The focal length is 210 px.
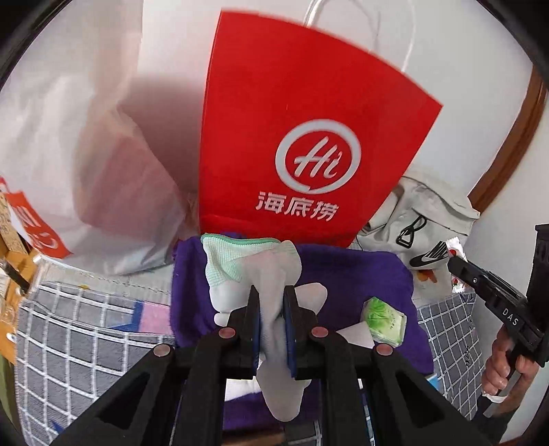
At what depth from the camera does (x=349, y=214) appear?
0.835 ft

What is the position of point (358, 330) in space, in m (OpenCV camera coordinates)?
(0.105, 0.111, 0.221)

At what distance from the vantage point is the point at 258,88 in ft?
0.44

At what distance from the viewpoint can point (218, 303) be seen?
13.8 centimetres

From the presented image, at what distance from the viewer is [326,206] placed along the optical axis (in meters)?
0.24

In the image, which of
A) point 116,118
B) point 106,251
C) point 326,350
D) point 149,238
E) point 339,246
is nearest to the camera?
point 326,350

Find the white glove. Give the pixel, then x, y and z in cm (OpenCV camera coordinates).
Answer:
(254,271), at (-1.1, 2.1, 13.4)

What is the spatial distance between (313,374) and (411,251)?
0.34 meters

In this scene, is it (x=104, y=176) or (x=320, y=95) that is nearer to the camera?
(x=104, y=176)

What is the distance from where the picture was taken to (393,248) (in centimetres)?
31.4

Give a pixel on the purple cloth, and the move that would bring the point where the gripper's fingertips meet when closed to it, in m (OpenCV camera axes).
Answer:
(360, 274), offset (0.141, 0.022, 0.178)

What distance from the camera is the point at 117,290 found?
20.1cm

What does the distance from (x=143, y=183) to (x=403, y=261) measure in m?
0.41

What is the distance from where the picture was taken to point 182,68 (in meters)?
0.18

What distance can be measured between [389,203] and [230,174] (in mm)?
246

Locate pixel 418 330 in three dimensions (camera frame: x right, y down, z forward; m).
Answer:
(0.230, 0.143, 0.247)

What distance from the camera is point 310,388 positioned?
7.57 inches

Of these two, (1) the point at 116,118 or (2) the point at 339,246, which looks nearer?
(1) the point at 116,118

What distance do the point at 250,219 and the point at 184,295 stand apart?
11.8cm
